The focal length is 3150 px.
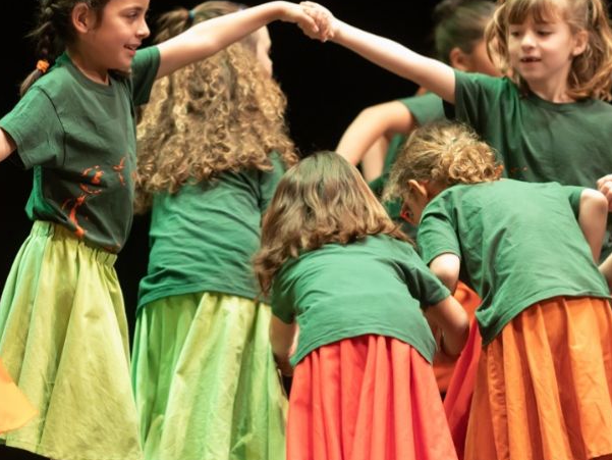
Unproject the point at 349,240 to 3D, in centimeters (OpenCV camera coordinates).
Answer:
(8, 2, 605)

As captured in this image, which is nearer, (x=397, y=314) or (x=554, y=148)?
(x=397, y=314)

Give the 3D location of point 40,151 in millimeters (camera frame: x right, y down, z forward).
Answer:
(-496, -146, 5880)

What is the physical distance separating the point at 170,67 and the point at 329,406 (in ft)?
3.67

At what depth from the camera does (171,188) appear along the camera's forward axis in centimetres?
713

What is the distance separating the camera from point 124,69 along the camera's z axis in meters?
6.26

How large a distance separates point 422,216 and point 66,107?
2.69ft

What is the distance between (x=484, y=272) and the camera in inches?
249

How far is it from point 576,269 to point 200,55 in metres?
0.92

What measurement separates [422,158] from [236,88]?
0.77m

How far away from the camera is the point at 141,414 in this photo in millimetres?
6855

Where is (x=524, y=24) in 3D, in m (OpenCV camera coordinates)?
(0.48, -0.45, 6.91)

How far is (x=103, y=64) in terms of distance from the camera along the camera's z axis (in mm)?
6190

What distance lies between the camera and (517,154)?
272 inches

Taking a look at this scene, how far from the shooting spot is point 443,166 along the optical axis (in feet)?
21.3

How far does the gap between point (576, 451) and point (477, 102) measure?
3.91 ft

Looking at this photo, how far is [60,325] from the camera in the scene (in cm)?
595

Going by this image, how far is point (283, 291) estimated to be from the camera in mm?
6058

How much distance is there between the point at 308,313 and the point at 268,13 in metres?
0.99

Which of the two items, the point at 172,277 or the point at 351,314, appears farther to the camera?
the point at 172,277
